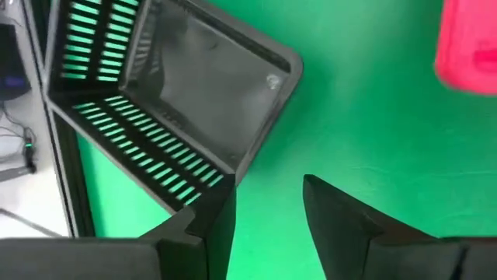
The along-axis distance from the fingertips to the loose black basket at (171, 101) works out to 0.10 meters.
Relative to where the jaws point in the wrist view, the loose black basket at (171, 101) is 0.02 meters up.
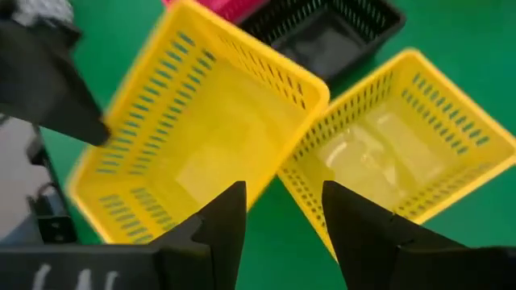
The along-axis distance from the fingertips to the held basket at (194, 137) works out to 0.10 meters.
